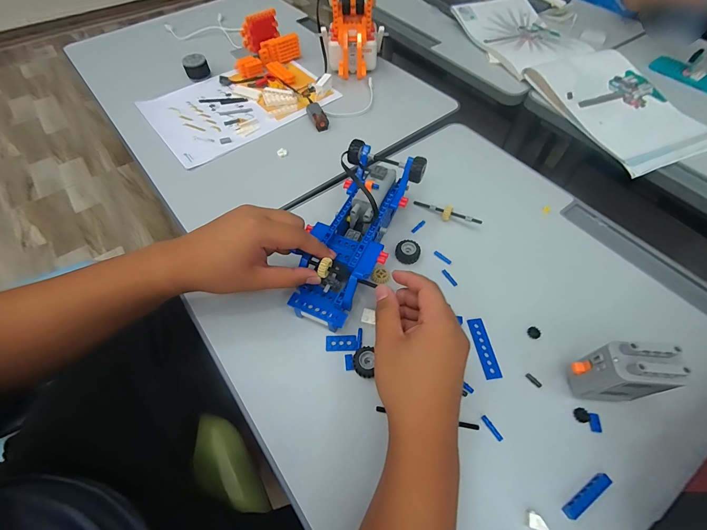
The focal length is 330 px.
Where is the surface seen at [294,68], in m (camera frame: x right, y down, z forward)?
(-0.113, -0.374, 0.629)

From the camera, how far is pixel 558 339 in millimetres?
350

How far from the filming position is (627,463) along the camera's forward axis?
289 millimetres

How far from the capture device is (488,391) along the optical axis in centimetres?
32.2

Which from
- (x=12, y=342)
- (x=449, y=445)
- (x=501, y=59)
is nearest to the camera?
(x=449, y=445)

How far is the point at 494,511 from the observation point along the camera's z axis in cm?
27.0

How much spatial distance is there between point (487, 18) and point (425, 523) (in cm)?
89.8

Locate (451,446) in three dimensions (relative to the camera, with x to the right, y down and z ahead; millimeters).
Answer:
(71, 131, 239)

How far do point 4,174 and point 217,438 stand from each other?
1.720 metres

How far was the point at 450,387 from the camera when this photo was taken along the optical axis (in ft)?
0.828

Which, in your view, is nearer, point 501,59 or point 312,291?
point 312,291

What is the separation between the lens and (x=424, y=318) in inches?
10.67

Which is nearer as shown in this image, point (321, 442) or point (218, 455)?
point (321, 442)

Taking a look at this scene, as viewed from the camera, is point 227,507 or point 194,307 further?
point 227,507

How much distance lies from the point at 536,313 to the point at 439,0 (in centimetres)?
81.5

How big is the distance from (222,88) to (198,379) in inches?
20.94

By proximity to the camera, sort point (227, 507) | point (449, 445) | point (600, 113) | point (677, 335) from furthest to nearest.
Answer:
point (600, 113) → point (227, 507) → point (677, 335) → point (449, 445)

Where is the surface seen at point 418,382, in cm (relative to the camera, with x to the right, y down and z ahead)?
(4.9, 8.9, 25.1)

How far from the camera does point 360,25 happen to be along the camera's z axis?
1.861ft

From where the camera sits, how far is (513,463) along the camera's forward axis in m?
0.288

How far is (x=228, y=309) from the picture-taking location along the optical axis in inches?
14.53

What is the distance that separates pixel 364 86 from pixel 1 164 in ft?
5.948

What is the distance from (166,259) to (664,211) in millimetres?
988
